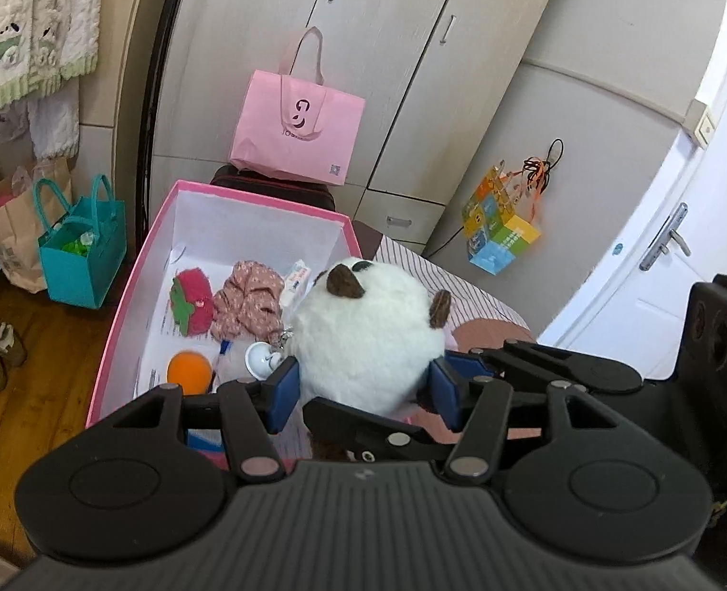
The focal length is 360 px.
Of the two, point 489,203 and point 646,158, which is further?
point 489,203

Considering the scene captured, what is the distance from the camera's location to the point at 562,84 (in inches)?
32.15

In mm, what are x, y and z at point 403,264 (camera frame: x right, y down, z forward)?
(70, -54, 618)

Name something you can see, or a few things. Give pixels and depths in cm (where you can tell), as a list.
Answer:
- pink box (263,203): 37.2 cm
- floral cloth (251,301): 33.9 cm
- orange ball (190,370): 26.5 cm
- red strawberry plush (191,303): 31.2 cm
- pink tote bag (296,126): 83.1 cm
- teal bag (84,253)

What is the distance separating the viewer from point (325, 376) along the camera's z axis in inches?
5.59

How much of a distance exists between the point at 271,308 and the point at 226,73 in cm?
78.3

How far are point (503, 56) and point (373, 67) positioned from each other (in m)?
0.46

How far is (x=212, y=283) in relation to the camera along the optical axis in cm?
39.2

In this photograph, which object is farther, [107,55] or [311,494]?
[107,55]

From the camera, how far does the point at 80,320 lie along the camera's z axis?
915 mm

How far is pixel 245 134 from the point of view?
793 mm

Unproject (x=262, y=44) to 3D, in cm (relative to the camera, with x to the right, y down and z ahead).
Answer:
(-26.4, -65.3, 73.5)

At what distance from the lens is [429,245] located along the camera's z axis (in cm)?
145.7

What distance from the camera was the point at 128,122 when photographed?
0.89m

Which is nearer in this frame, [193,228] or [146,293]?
[146,293]

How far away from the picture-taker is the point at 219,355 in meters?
0.32

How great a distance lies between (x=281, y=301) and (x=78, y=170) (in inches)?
43.66

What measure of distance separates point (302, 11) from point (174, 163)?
566 mm
